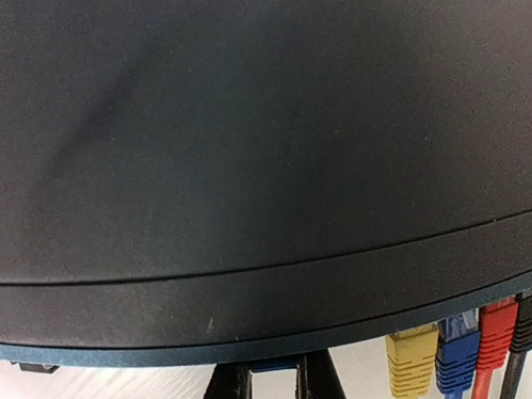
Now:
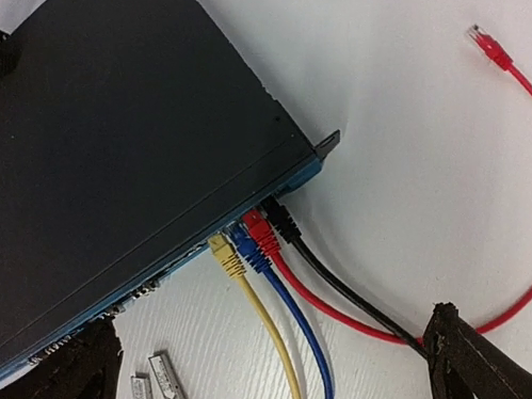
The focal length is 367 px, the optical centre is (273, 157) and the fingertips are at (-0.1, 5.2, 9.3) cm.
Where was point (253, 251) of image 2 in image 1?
[465, 357]
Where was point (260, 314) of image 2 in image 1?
out of view
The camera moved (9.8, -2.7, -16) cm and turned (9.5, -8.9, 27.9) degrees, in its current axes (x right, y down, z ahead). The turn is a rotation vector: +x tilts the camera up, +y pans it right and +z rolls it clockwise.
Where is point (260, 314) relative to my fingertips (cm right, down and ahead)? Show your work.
Same point in image 1: out of view, so can't triangulate
Estimated depth: about 23.7 cm
Right of the camera: about -0.9 cm
Down from the camera: about 10.8 cm
From the fingertips = (right, down, depth) - fingertips = (-0.9, 10.8, 23.7) - (-0.1, 5.2, 9.3) = (-0.8, 5.6, 14.4) cm
Between the fingers? no
